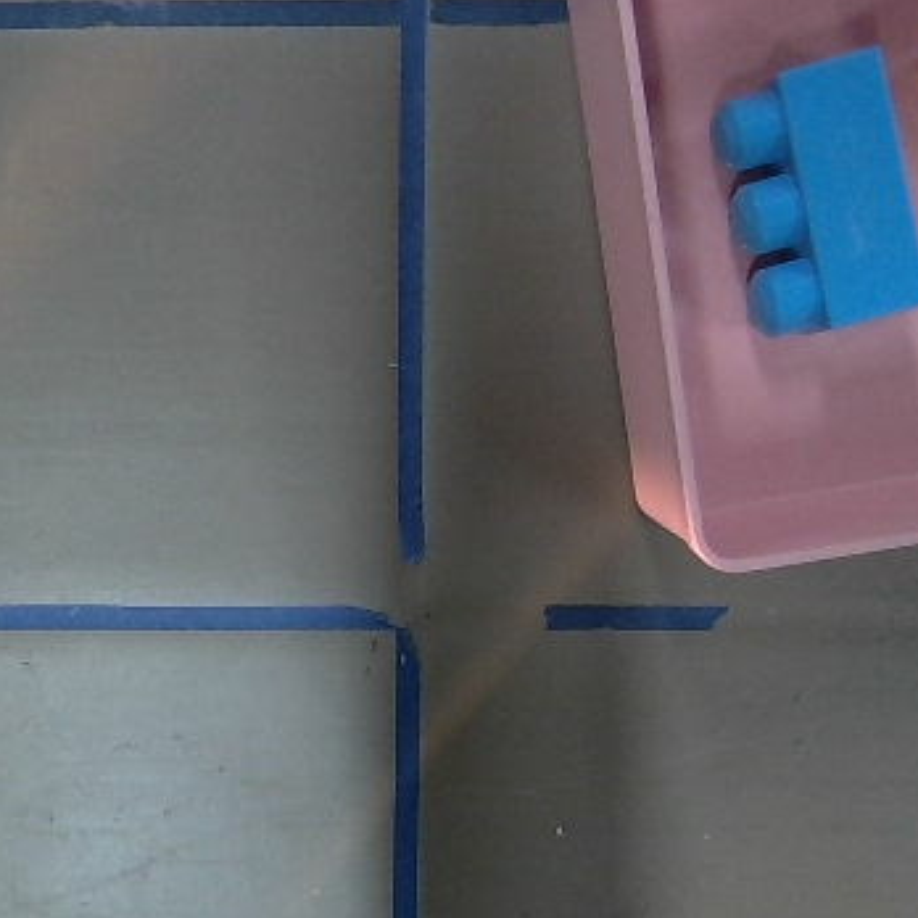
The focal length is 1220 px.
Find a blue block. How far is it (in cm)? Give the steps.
Position in the image: (824, 196)
Opposite edges: (791, 71), (848, 325)
Apparent size = √((848 − 791)² + (325 − 71)²) = 260 px
Physical size ≈ 9.4 cm
Distance = focal length × physical size ÷ apparent size = 1220 × 9.4 ÷ 260 = 44.1 cm
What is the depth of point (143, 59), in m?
0.481
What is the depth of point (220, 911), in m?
0.522
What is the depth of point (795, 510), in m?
0.478
